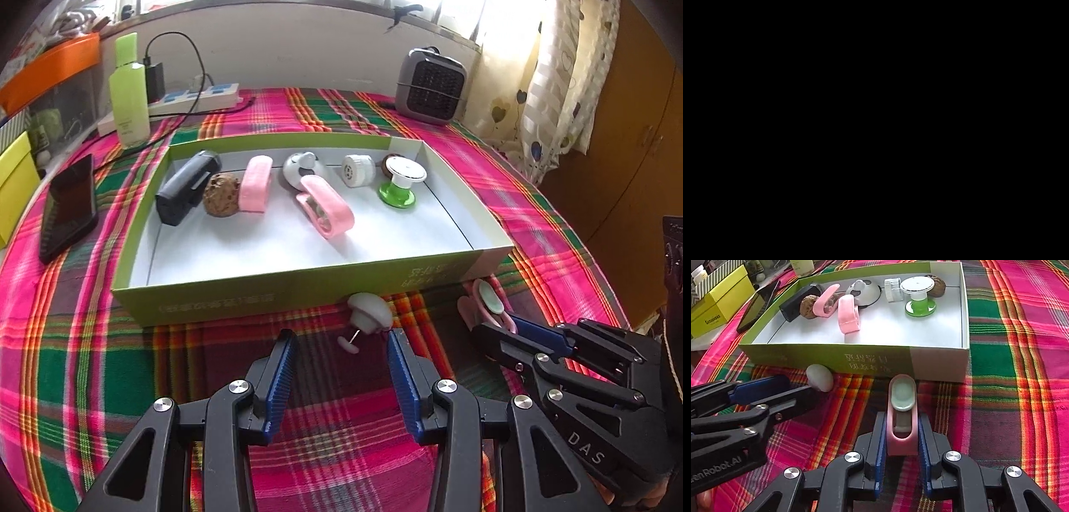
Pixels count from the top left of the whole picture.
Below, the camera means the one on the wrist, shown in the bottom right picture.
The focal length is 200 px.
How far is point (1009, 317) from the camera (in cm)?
18.1
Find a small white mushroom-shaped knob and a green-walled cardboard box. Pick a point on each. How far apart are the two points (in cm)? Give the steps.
Small white mushroom-shaped knob: pixel (820, 378), depth ≈ 14.5 cm
Green-walled cardboard box: pixel (933, 359), depth ≈ 12.8 cm
Gap in the image plane ≈ 8.4 cm
Depth gap = 14.5 - 12.8 = 1.7 cm
Distance = sqrt(gap in the image plane^2 + depth gap^2) = sqrt(8.4^2 + 1.7^2) = 8.6 cm
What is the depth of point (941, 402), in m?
0.136
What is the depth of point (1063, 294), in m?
0.201
